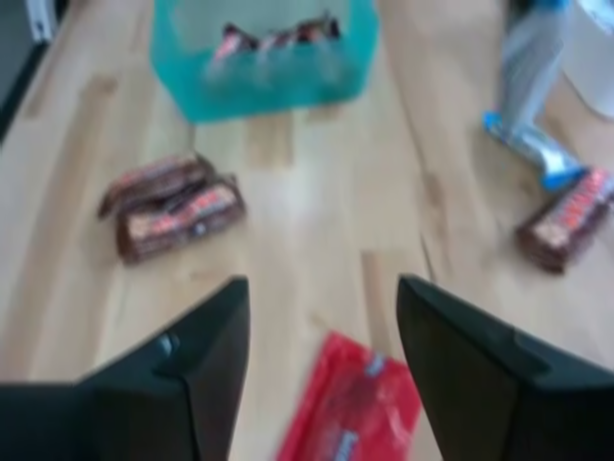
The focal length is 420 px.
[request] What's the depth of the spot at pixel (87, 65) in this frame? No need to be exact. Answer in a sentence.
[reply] The camera sees the spot at pixel (87, 65) at a depth of 17 inches.
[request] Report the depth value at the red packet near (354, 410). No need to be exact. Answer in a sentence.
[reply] The red packet near (354, 410) has a depth from the camera of 9 inches.
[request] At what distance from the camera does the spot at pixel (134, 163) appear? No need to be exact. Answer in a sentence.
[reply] The spot at pixel (134, 163) lies at roughly 14 inches from the camera.
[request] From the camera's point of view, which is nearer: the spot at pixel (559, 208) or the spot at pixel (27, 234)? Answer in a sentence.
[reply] Comparing how far the spot at pixel (559, 208) and the spot at pixel (27, 234) are from the camera, the nearer is the spot at pixel (559, 208).
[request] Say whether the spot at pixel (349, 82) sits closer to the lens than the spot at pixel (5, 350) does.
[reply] No.
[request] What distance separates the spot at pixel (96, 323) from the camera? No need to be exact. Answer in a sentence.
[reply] The spot at pixel (96, 323) lies at roughly 11 inches from the camera.
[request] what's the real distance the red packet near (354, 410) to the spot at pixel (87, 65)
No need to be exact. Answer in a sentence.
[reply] Going straight from the red packet near (354, 410) to the spot at pixel (87, 65) covers 17 inches.
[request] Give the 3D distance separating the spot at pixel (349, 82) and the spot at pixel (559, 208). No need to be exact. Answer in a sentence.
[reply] In the real scene, the spot at pixel (349, 82) and the spot at pixel (559, 208) are separated by 8 inches, point to point.
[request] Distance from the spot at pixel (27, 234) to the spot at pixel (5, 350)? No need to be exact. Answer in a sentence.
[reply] The Euclidean distance from the spot at pixel (5, 350) to the spot at pixel (27, 234) measures 4 inches.
